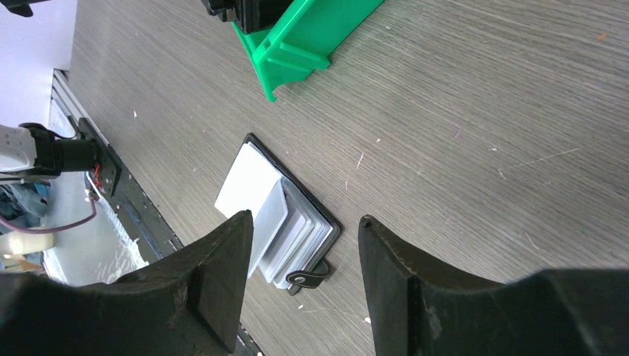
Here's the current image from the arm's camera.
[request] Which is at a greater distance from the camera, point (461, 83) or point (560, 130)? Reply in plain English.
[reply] Between point (461, 83) and point (560, 130), the one lying at greater depth is point (461, 83).
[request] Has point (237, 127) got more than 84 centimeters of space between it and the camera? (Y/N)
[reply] N.
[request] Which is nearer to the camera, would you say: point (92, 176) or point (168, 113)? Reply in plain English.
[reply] Out of point (92, 176) and point (168, 113), closest to the camera is point (168, 113).
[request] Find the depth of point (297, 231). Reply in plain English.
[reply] The picture puts point (297, 231) at a depth of 30.5 centimeters.
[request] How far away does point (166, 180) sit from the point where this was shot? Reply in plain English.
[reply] Point (166, 180) sits 49.1 centimeters from the camera.
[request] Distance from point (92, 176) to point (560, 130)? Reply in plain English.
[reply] The direct distance between point (560, 130) and point (92, 176) works out to 75.0 centimeters.
